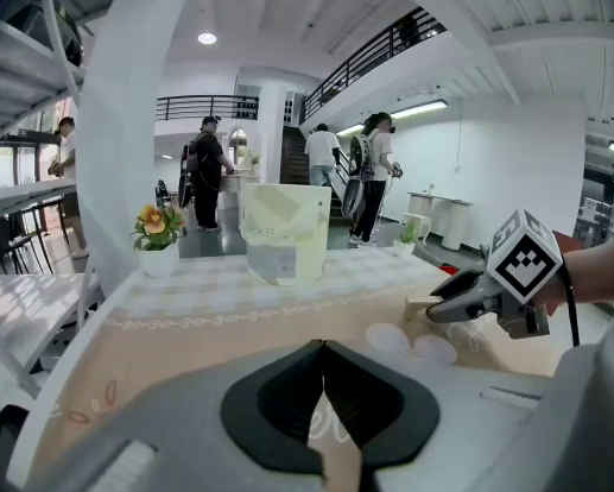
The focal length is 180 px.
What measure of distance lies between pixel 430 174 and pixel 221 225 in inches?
148.37

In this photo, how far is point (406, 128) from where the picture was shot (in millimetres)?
3045

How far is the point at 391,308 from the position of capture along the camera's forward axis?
0.918 ft

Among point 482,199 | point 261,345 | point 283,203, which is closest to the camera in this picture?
point 261,345

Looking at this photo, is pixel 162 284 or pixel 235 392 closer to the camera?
pixel 235 392

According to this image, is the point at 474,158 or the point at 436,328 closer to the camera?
the point at 436,328

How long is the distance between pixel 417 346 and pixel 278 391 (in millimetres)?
223

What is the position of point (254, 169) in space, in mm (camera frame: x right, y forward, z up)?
(-782, 2532, 1138)

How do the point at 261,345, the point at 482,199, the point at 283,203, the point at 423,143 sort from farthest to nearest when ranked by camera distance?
the point at 423,143 → the point at 482,199 → the point at 283,203 → the point at 261,345

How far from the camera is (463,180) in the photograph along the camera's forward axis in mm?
2230

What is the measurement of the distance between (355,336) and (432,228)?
129.80 inches

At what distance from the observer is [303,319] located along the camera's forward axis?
25.4 centimetres

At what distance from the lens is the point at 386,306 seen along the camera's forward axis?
11.29 inches

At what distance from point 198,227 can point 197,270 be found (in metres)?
2.465

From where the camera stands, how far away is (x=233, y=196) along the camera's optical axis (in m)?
3.632

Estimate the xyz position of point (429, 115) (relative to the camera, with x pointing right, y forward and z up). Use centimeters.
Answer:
(225.5, 254.6, 252.1)

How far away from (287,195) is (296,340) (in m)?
0.216

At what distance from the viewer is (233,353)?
0.188 metres

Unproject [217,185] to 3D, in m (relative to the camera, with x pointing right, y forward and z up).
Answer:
(-1.223, 2.296, 0.826)

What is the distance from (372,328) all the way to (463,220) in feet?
9.805

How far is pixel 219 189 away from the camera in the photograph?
233.4 cm

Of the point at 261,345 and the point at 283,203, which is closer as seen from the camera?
the point at 261,345

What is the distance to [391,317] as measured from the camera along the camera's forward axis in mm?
256
